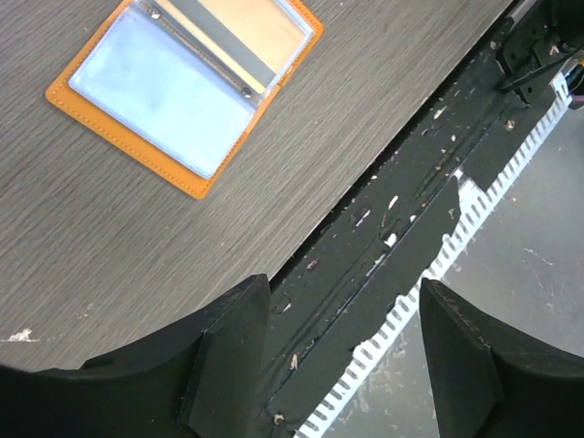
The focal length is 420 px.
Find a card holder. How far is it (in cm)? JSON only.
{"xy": [169, 84], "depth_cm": 26.0}
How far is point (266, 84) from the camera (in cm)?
28.8
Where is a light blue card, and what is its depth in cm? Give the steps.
Location: (140, 76)
Edges: (137, 132), (193, 55)
Apparent span = √((193 − 137)² + (132 − 55)²) = 95 px
Real span ≈ 6.1 cm
Depth = focal length × real span / apparent span = 420 × 6.1 / 95 = 27.0 cm
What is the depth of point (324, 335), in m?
0.350
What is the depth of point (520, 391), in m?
0.061
